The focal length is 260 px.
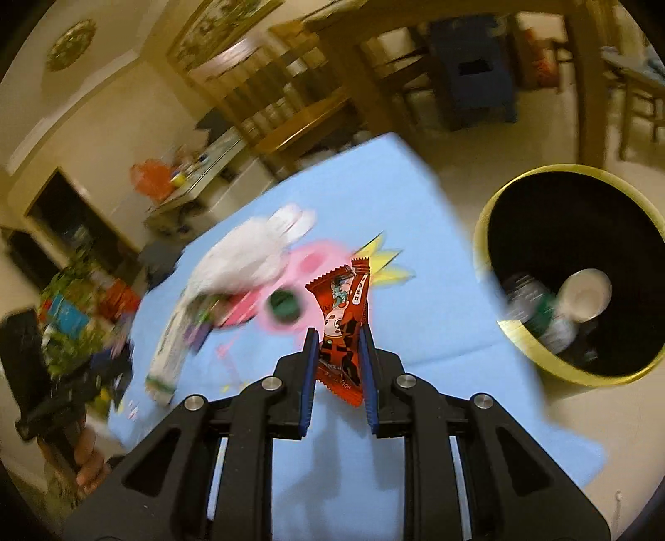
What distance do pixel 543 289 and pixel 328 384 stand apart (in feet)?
0.968

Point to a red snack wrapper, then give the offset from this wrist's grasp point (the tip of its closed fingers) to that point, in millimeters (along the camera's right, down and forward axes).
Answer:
(345,316), offset (3, -15, -16)

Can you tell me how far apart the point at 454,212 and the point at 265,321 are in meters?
0.801

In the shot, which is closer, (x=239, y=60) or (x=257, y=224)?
(x=257, y=224)

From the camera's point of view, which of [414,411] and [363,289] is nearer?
[414,411]

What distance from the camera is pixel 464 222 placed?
30.41 inches

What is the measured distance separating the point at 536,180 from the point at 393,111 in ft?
2.271

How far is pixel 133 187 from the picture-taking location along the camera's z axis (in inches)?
95.80

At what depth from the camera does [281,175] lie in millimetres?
1101

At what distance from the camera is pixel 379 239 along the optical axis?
9.04 inches

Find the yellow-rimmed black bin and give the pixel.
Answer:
[572, 268]

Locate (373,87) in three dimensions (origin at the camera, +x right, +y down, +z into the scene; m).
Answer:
(0.114, -0.554, 0.635)

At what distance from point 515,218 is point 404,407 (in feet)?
0.888

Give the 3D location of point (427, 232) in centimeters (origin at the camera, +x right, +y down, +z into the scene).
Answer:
(7.8, -3.1, 20.7)

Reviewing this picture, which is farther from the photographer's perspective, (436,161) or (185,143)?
(185,143)

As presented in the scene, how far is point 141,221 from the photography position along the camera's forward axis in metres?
2.589

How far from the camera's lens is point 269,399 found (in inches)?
2.69

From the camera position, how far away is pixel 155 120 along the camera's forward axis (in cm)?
247.5

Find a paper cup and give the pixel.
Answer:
[584, 294]

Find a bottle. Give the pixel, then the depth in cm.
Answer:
(536, 308), 24.0 cm

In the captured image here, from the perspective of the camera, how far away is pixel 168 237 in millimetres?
2634
